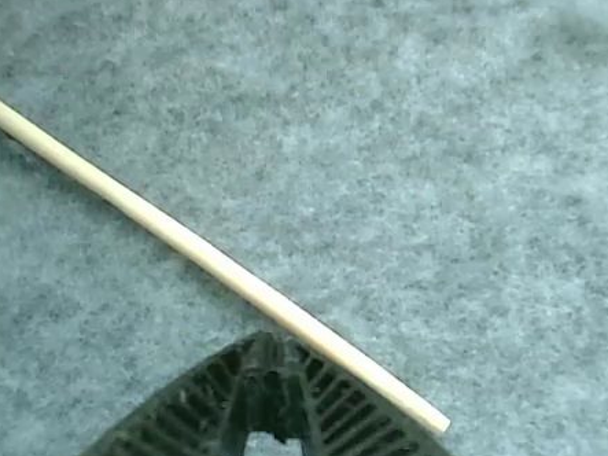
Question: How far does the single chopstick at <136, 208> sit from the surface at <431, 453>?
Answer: 98 mm

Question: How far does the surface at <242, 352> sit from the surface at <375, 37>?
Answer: 97 mm

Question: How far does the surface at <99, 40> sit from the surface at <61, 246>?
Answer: 59 mm

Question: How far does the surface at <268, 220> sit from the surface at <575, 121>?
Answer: 83 mm

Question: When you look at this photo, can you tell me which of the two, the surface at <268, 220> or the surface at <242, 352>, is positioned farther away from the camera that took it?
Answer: The surface at <268, 220>

